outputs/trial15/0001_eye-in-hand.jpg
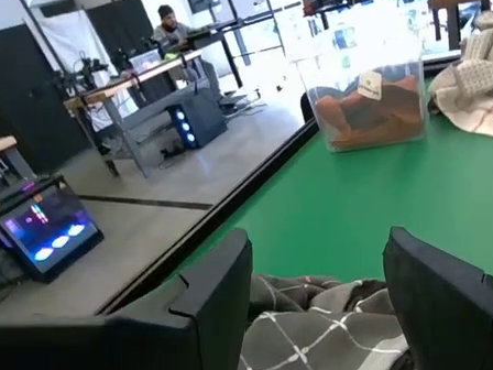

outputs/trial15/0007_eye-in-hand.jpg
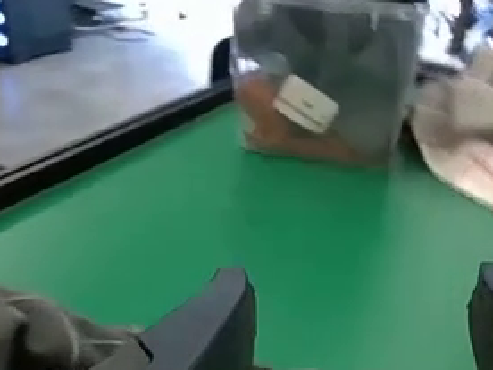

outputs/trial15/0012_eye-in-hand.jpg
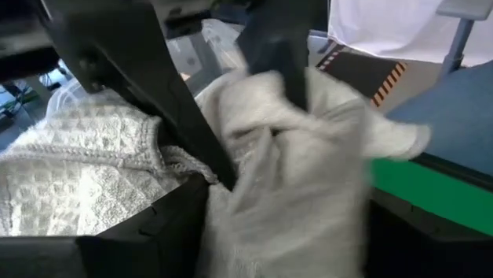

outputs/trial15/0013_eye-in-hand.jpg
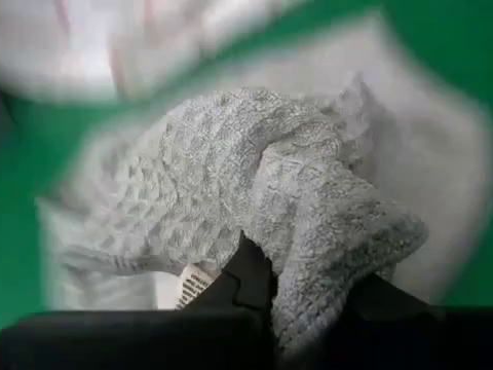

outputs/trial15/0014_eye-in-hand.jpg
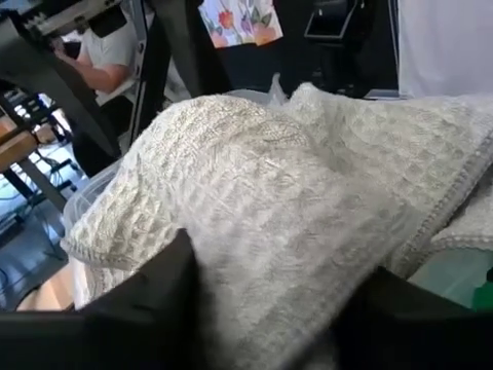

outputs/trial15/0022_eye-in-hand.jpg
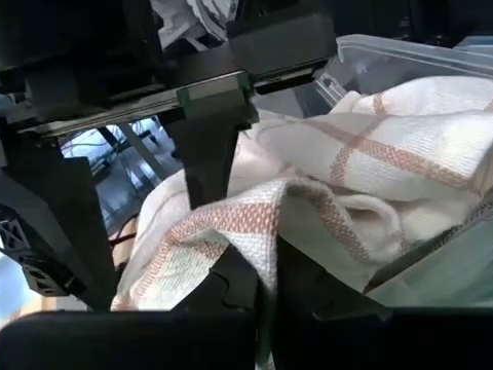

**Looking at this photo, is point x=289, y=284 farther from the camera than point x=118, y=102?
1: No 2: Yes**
1

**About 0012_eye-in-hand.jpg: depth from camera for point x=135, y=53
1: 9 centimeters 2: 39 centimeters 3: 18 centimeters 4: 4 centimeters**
1

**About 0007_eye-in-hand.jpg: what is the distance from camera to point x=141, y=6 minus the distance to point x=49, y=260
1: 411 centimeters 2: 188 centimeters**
1

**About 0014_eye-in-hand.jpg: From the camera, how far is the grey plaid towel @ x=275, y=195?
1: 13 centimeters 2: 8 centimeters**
2

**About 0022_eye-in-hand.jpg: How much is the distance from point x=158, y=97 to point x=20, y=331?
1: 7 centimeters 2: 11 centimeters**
2

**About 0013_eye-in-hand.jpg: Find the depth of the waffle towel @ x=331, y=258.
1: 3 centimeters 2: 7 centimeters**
2

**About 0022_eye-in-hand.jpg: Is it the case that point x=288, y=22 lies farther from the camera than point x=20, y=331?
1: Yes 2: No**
1

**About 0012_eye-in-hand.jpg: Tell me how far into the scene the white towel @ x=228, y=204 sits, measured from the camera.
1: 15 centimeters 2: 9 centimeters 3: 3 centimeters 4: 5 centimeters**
2

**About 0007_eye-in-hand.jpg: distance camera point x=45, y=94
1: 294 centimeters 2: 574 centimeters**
1

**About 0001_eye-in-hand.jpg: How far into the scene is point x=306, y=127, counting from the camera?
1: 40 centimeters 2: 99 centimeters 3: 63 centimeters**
3

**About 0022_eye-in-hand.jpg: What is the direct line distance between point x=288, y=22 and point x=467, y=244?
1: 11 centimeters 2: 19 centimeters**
1

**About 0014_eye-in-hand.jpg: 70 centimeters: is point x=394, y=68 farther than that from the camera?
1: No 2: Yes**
2

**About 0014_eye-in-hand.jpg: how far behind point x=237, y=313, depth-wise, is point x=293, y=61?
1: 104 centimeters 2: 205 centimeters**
2

